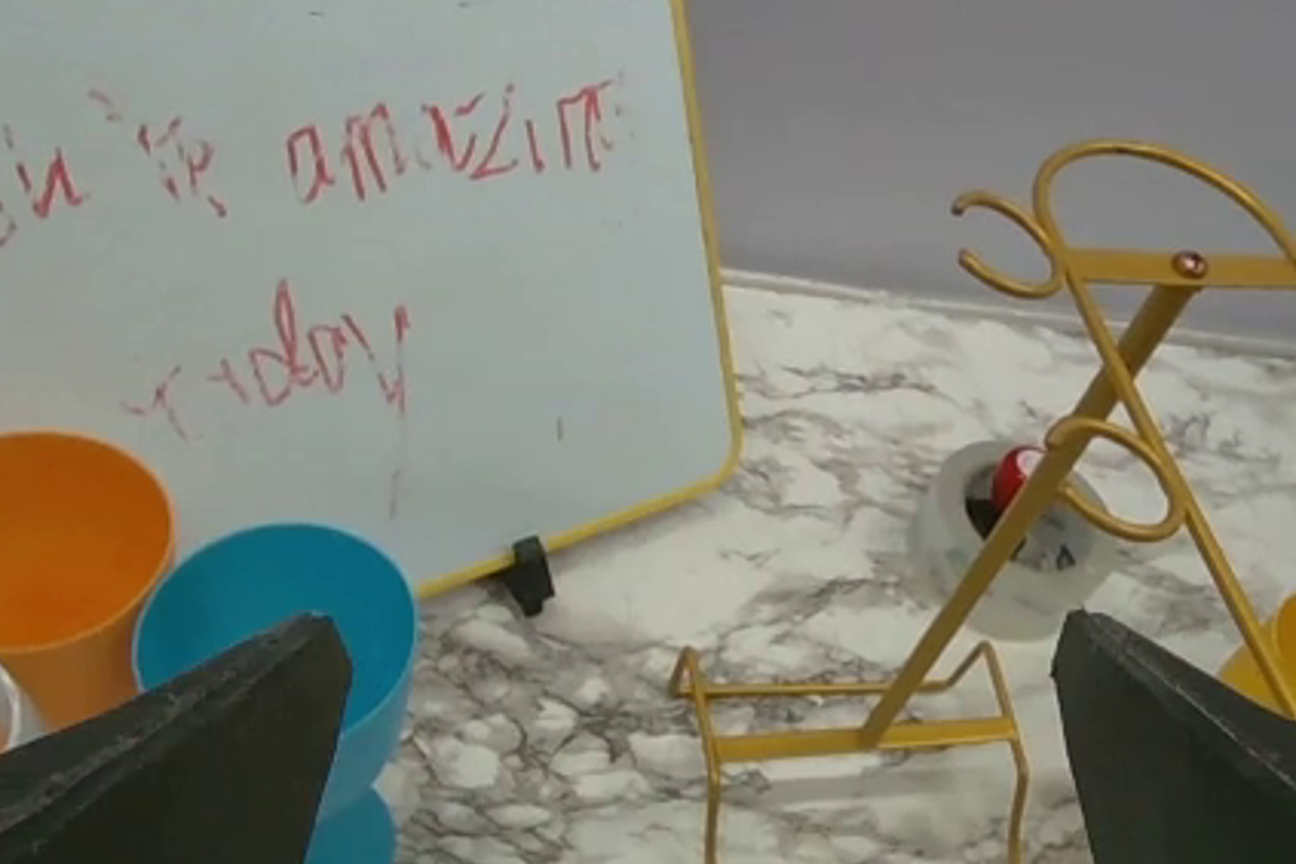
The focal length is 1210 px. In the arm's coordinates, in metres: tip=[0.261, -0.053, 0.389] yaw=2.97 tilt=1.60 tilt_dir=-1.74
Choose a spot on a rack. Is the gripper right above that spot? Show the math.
Rack: pixel (1178, 277)
Going straight down, the gripper lands: below the picture
Error right in the picture ≈ 0.137 m
Error up in the picture ≈ 0.169 m
Picture right, in the arm's axes = (cos(yaw), sin(yaw)) = (cos(2.97), sin(2.97)) = (-0.985, 0.171)
Picture up, in the arm's axes = (-sin(yaw), cos(yaw)) = (-0.171, -0.985)
Move = error right · picture right + error up · picture up = 0.137 · (-0.985, 0.171) + 0.169 · (-0.171, -0.985) = (-0.164, -0.143) m
Target = tip + move = (0.261, -0.053) + (-0.164, -0.143) = (0.097, -0.196) m
Length of the move = √((-0.164)² + (-0.143)²) = 0.218 m
Lined up (within 0.02 m)? 0.218 ≥ 0.02, so no
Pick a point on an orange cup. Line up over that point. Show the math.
Orange cup: pixel (19, 549)
Going straight down, the gripper lands: below the picture
Error right in the picture ≈ -0.180 m
Error up in the picture ≈ 0.167 m
Picture right, in the arm's axes = (cos(yaw), sin(yaw)) = (cos(2.97), sin(2.97)) = (-0.985, 0.171)
Picture up, in the arm's axes = (-sin(yaw), cos(yaw)) = (-0.171, -0.985)
Move = error right · picture right + error up · picture up = -0.180 · (-0.985, 0.171) + 0.167 · (-0.171, -0.985) = (0.149, -0.195) m
Target = tip + move = (0.261, -0.053) + (0.149, -0.195) = (0.410, -0.248) m
Length of the move = √(0.149² + (-0.195)²) = 0.245 m
Lined up already (within 0.02 m)? 0.245 ≥ 0.02, so no
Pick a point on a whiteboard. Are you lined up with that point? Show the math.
Whiteboard: pixel (320, 222)
Going straight down, the gripper lands: below the picture
Error right in the picture ≈ -0.118 m
Error up in the picture ≈ 0.324 m
Picture right, in the arm's axes = (cos(yaw), sin(yaw)) = (cos(2.97), sin(2.97)) = (-0.985, 0.171)
Picture up, in the arm's axes = (-sin(yaw), cos(yaw)) = (-0.171, -0.985)
Move = error right · picture right + error up · picture up = -0.118 · (-0.985, 0.171) + 0.324 · (-0.171, -0.985) = (0.061, -0.339) m
Target = tip + move = (0.261, -0.053) + (0.061, -0.339) = (0.322, -0.392) m
Length of the move = √(0.061² + (-0.339)²) = 0.344 m
Lined up (within 0.02 m)? 0.344 ≥ 0.02, so no
